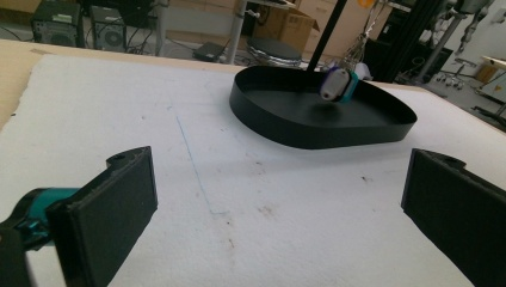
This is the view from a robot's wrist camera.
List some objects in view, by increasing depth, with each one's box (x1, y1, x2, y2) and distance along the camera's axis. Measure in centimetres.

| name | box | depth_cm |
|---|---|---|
| black oval tray | [229, 66, 416, 149] | 36.2 |
| black computer tower | [31, 1, 85, 48] | 117.0 |
| black round stool | [247, 38, 302, 67] | 131.6 |
| black computer tower | [91, 6, 126, 53] | 141.8 |
| cardboard box | [253, 7, 320, 53] | 226.4 |
| cardboard box | [475, 65, 498, 84] | 314.4 |

